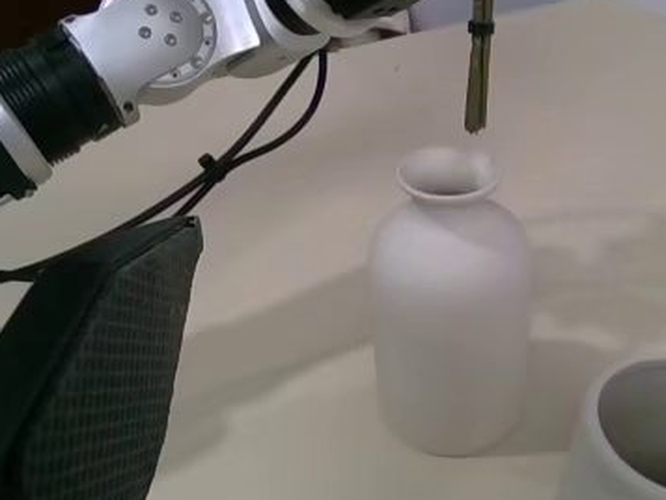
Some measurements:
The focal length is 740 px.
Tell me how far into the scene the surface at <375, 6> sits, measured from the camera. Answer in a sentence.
The range from the camera to the surface at <375, 6> is 31.2cm.

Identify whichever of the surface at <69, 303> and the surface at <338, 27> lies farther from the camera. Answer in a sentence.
For the surface at <69, 303> versus the surface at <338, 27>, the deeper object is the surface at <338, 27>.

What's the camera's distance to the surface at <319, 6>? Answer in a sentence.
The camera is separated from the surface at <319, 6> by 31.8cm.

